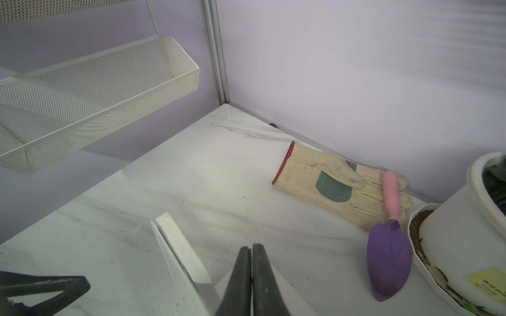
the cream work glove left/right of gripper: Right.
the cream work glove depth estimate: 0.370 metres.
